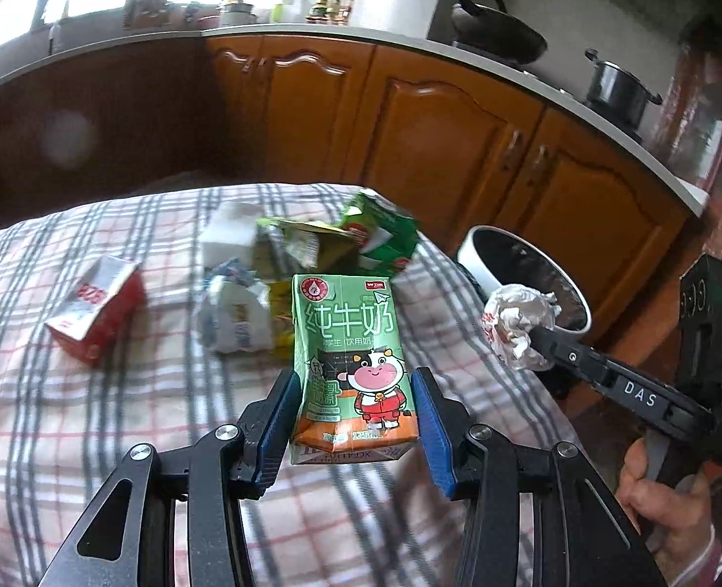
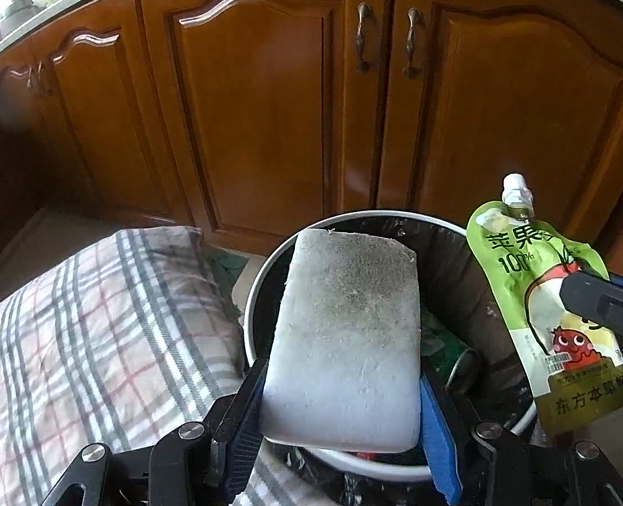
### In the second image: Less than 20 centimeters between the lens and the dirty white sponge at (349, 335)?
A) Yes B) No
A

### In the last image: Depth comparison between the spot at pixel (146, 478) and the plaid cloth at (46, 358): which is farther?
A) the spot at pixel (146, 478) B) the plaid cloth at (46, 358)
B

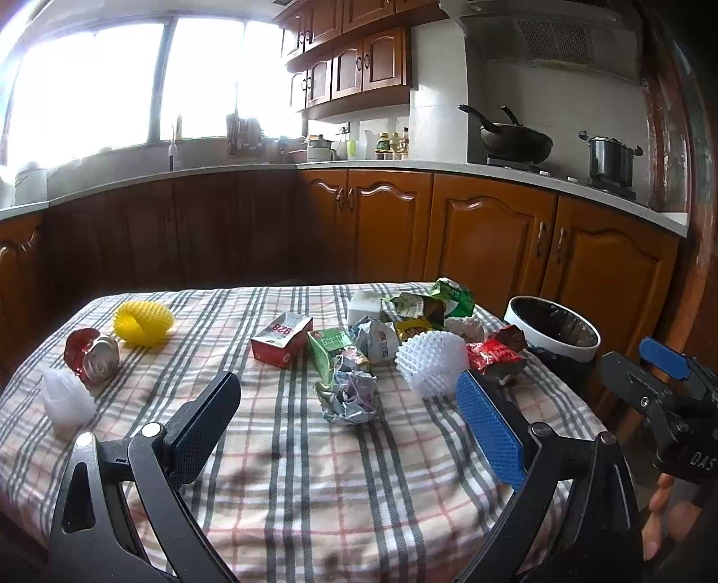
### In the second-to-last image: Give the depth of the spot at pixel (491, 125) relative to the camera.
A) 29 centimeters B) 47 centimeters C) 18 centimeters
B

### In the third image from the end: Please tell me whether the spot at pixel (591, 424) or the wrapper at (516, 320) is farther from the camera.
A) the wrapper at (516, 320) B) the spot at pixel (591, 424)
B

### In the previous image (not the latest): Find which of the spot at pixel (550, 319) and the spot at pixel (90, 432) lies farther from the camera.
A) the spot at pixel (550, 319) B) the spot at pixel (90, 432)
B

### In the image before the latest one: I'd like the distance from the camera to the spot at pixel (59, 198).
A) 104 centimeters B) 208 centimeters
A

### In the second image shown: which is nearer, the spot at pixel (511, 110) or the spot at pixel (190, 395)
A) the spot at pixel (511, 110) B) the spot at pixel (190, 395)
B

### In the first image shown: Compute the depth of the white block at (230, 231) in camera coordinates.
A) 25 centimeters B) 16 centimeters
A

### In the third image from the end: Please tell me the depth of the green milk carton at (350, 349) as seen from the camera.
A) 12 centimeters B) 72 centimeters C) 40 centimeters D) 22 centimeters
A

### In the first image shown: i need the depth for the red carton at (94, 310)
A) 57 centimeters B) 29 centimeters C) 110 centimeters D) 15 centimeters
D

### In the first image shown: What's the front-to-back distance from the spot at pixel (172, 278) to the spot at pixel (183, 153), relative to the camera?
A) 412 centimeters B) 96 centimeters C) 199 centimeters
B

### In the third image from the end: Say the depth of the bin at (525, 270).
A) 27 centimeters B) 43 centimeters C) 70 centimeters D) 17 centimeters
B

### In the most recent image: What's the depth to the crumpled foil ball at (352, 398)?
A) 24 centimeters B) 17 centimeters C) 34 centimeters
A

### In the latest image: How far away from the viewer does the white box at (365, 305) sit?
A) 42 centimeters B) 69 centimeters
A

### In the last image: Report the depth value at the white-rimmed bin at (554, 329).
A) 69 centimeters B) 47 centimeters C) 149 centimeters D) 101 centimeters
B

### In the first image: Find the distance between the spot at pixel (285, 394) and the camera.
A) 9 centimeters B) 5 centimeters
A

